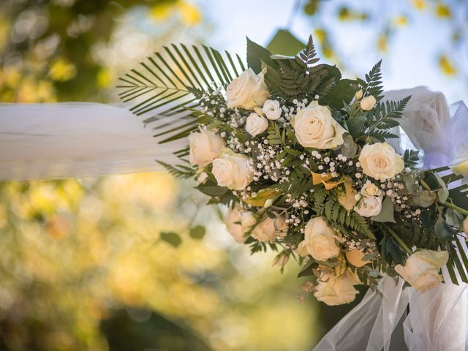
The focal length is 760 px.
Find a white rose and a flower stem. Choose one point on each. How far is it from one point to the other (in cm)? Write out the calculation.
White rose: at (423, 269), depth ~ 88.1 cm
Flower stem: at (398, 239), depth ~ 92.4 cm
Gap in the image plane ~ 3.7 cm
Depth gap = 92.4 - 88.1 = 4.3 cm
Straight-line distance = sqrt(gap in the image plane**2 + depth gap**2) = sqrt(3.7**2 + 4.3**2) = 5.7 cm
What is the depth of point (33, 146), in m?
1.13
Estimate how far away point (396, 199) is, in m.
0.93
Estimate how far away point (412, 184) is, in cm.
89.7
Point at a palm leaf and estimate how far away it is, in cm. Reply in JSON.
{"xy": [175, 86], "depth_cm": 109.3}
